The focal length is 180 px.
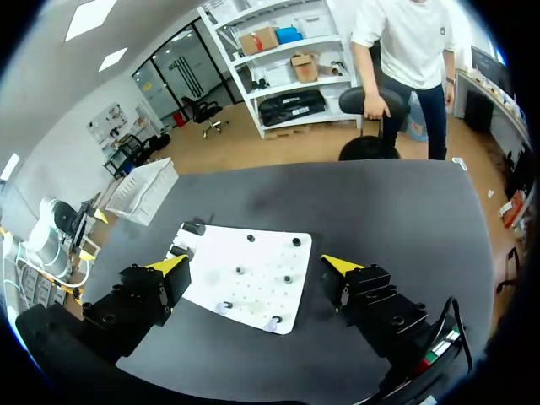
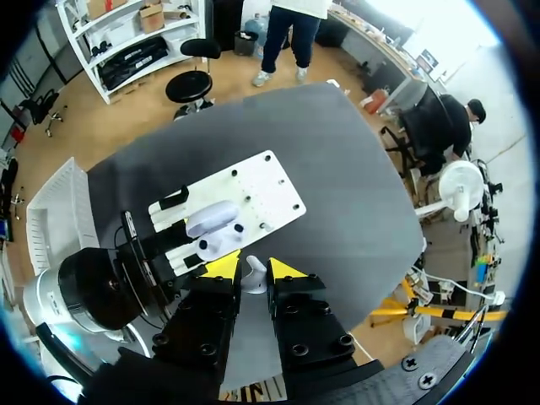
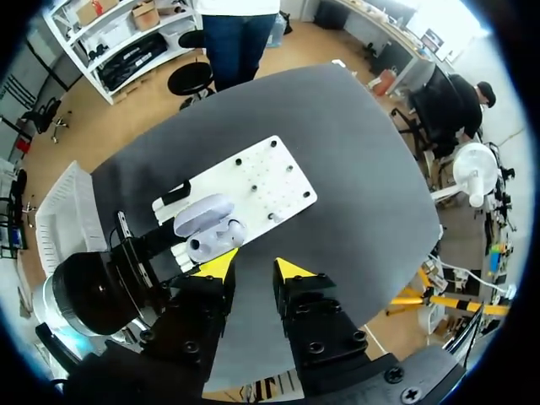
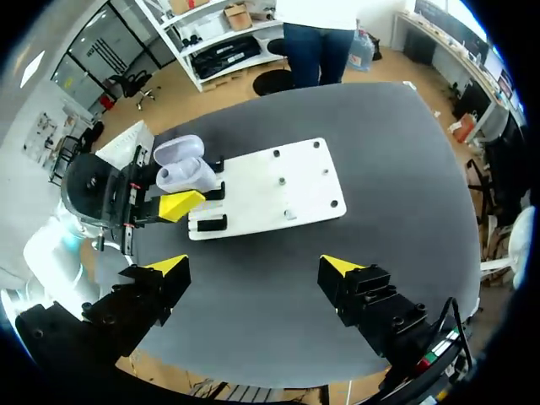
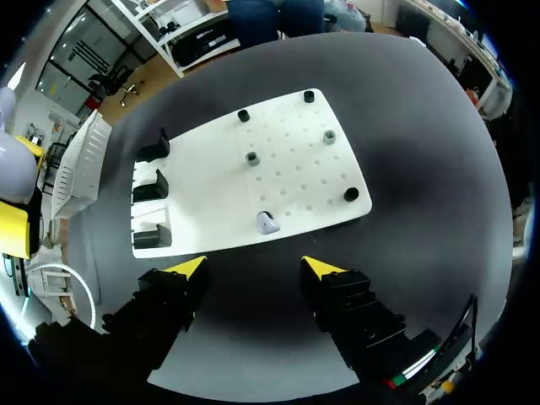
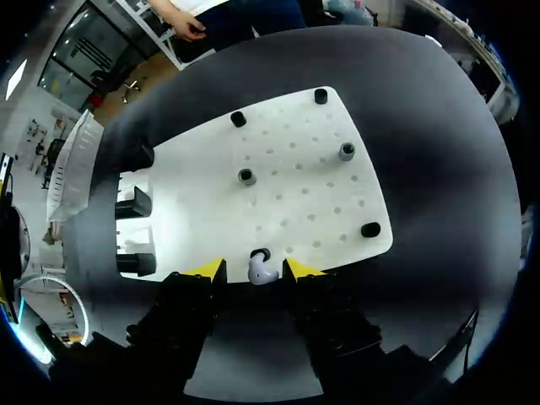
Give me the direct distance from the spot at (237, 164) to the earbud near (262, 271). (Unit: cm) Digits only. 9.1
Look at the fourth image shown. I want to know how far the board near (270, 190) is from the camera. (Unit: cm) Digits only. 32.1
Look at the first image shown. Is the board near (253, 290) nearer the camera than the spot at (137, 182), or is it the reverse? board near (253, 290)
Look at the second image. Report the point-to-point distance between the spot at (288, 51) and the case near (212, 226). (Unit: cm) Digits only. 244.1
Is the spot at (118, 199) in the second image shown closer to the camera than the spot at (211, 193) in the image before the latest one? no
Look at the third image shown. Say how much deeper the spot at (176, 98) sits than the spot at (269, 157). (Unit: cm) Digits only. 89.8
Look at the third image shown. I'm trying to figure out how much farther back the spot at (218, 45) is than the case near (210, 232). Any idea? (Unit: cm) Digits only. 43.4
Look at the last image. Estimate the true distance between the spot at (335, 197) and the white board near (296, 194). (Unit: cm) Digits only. 3.0
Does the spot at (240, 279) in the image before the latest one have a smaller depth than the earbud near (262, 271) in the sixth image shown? no
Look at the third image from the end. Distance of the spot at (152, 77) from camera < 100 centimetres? no
